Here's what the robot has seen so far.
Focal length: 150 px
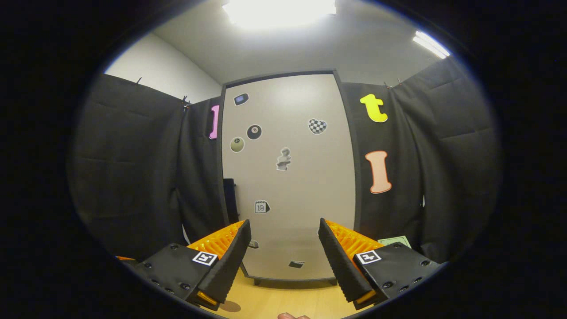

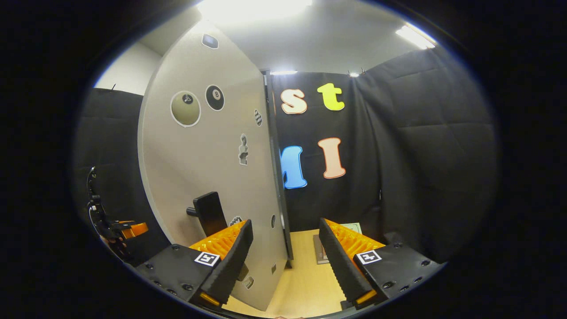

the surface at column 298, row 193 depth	91.3 cm
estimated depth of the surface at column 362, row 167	90.3 cm
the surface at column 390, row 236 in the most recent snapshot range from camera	57.8 cm
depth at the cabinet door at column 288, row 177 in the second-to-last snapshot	36.4 cm
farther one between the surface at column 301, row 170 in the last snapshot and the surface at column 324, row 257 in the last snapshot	the surface at column 301, row 170 in the last snapshot
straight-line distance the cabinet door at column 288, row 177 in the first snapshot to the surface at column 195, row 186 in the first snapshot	92.7 cm
